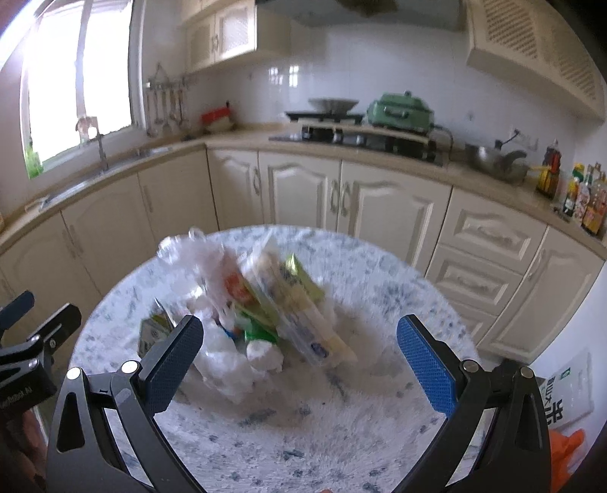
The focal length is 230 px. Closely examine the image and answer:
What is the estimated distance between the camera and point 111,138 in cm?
107.0

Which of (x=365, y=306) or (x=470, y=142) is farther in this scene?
(x=470, y=142)

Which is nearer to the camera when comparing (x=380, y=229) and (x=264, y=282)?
(x=264, y=282)

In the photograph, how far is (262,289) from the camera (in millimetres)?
208

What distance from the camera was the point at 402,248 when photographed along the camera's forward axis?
0.825 m

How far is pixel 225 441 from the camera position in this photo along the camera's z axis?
0.156 m

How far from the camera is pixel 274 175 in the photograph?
998 mm

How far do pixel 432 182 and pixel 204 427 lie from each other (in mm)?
808

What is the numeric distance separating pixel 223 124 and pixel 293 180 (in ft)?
3.553

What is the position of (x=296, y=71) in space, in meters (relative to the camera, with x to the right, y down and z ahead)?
(-0.008, -1.153, 1.207)

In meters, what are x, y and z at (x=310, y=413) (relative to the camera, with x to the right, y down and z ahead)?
(0.012, 0.159, 0.185)

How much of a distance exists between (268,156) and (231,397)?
953 millimetres

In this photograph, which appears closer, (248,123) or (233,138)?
(233,138)

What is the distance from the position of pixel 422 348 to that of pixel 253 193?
1126mm

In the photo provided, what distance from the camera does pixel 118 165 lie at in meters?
1.009

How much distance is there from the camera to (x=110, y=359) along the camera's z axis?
0.207 m

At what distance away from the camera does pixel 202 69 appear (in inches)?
49.06

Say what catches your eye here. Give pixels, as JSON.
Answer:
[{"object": "printed bag", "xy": [565, 394]}]
